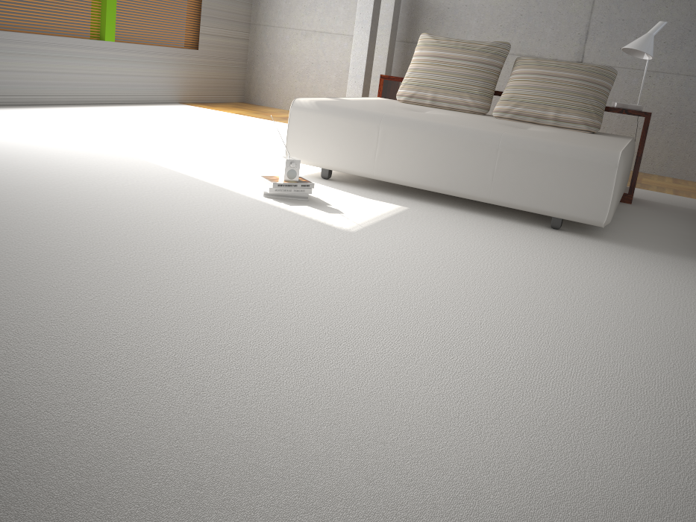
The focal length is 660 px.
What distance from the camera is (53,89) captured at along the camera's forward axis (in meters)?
6.33

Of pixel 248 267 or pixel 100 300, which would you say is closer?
pixel 100 300

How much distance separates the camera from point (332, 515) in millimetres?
1307

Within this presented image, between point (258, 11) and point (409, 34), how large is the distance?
2248mm

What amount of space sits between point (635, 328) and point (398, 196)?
2.04 meters

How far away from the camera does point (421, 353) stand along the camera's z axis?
204 cm

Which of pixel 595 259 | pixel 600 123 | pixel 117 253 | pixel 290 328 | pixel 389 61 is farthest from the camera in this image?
pixel 389 61

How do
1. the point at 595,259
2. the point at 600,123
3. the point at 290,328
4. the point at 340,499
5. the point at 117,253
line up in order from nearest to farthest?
the point at 340,499, the point at 290,328, the point at 117,253, the point at 595,259, the point at 600,123

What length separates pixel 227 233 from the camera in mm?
2986

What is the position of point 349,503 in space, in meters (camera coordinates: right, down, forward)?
(0.00, 0.47, 1.35)

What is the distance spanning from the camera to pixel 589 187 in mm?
3681

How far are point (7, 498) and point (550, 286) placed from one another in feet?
7.22

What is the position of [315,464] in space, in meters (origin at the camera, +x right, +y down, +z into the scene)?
(-0.07, 0.43, 1.45)

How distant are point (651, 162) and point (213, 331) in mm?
6452

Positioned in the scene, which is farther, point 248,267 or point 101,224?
point 101,224

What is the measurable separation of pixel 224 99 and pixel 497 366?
24.7 ft

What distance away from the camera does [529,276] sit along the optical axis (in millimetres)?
2942

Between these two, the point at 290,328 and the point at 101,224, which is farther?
the point at 101,224

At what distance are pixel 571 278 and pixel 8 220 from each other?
96.7 inches

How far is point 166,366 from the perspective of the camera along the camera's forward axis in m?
1.77

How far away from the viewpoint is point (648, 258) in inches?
139

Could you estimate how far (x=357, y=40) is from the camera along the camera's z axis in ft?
23.8

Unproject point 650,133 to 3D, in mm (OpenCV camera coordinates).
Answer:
(3297, -1380, 7047)
